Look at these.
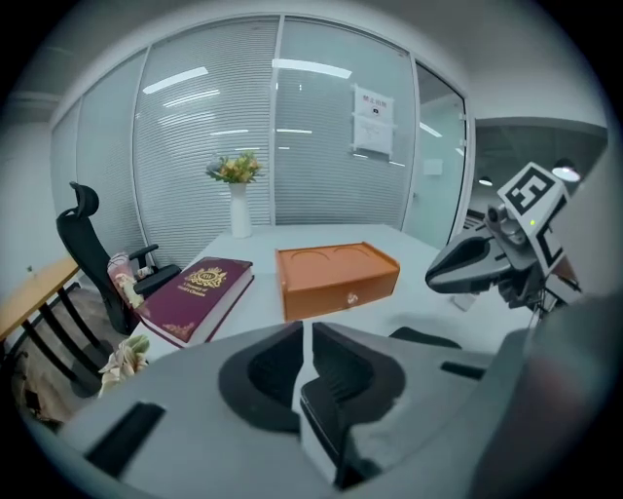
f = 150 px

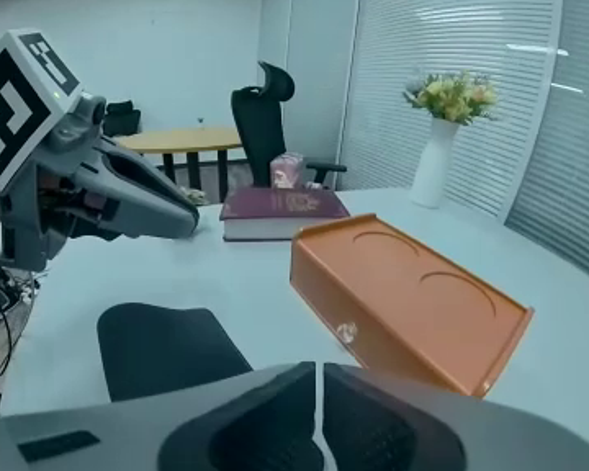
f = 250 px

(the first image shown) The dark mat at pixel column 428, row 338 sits 192 mm from the camera.
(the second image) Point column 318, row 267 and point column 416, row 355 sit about 131 mm from each other.
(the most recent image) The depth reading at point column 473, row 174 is 773 mm.
